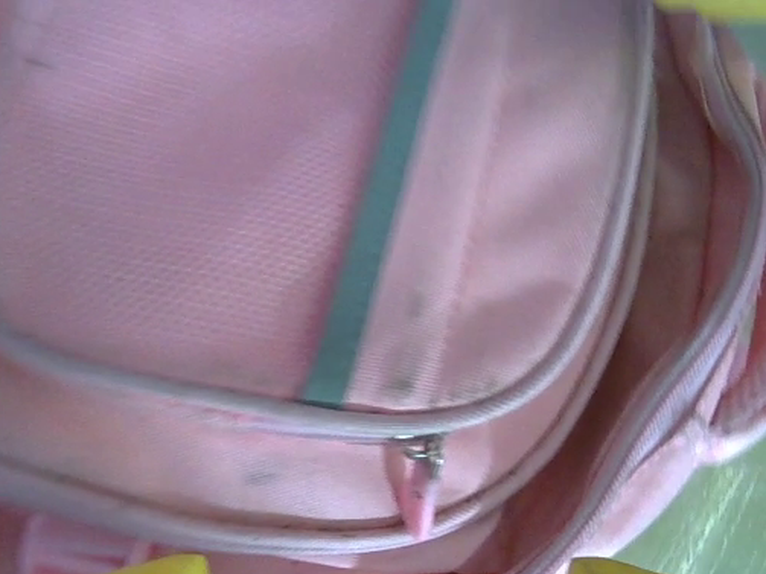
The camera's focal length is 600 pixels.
Q: Suppose the student bag at (197, 226) gets bumped rightward in the photo. Does that move it toward the centre? Answer in JSON.
A: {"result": "yes"}
Q: Which side of centre would the student bag at (197, 226) appear on in a copy of this photo wrongly mirrored left-to-right once, left or right? Answer in JSON.
A: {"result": "right"}
